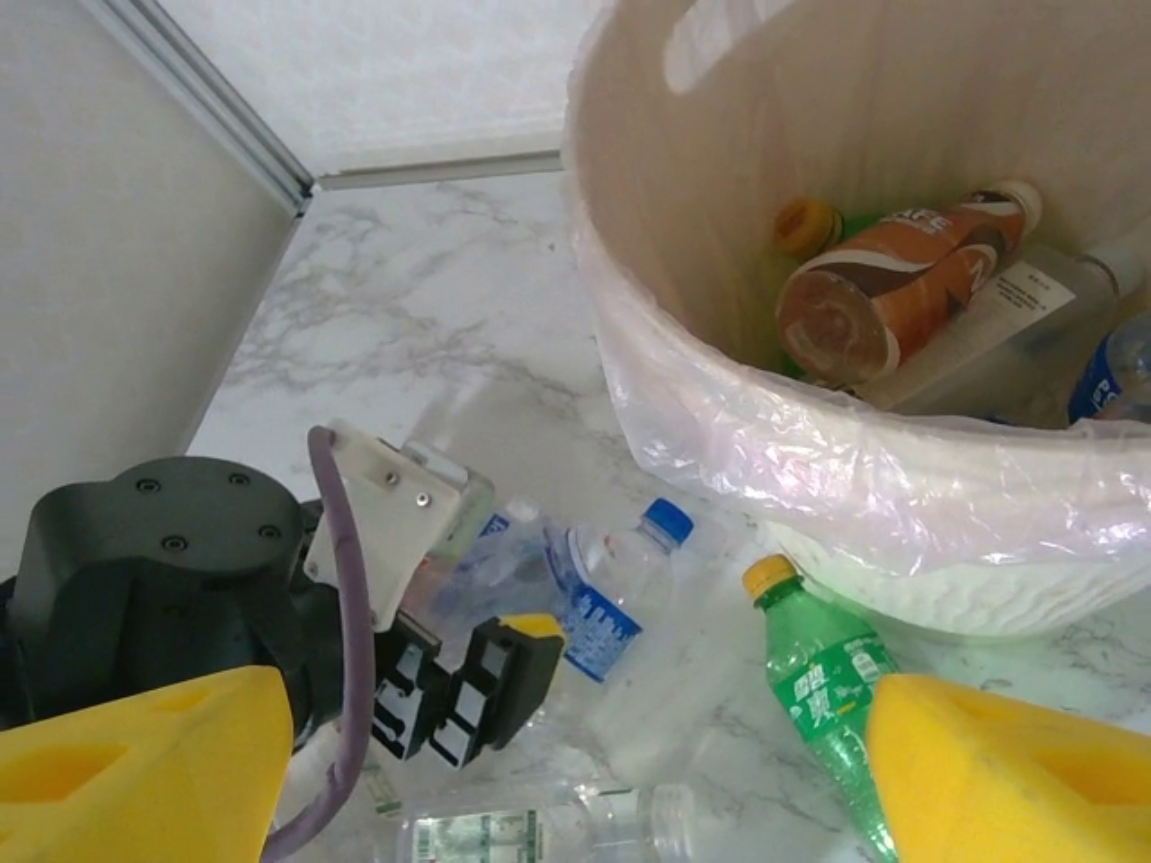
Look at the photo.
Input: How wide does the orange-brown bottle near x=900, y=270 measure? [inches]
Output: around 2.1 inches
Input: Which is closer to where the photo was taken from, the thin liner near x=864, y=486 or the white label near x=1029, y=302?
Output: the thin liner
